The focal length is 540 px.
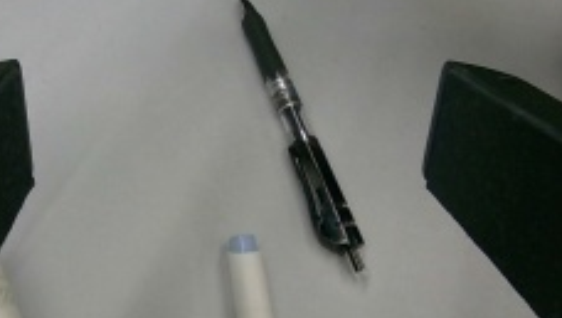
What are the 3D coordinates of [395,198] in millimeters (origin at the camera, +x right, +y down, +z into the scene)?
(47, 16, 242)

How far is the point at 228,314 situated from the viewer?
20.0 cm

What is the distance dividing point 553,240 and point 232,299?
137mm

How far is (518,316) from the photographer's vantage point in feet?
0.749

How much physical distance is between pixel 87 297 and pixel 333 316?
0.091 metres

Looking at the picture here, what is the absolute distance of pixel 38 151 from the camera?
213 millimetres

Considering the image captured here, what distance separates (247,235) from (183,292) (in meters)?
0.032

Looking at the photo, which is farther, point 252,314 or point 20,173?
point 252,314

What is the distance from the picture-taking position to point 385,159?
251mm

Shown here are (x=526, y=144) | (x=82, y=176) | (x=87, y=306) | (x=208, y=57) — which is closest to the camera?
(x=526, y=144)

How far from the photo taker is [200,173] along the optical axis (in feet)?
0.740

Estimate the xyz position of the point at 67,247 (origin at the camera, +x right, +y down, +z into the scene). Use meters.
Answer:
(-0.081, 0.034, 0.196)

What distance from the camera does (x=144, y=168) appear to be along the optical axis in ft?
0.724

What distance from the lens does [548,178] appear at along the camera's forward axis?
0.085 metres

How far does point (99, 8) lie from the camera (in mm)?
258

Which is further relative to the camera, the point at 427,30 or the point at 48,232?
the point at 427,30

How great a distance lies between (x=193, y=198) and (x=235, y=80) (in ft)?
0.217

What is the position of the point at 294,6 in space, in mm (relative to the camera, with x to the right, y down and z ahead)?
(7, -82, 287)

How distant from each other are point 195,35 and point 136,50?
3.1cm

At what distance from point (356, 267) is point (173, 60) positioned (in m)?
0.124

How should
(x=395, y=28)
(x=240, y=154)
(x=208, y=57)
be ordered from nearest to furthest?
(x=240, y=154) → (x=208, y=57) → (x=395, y=28)

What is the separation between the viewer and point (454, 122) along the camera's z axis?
103 mm
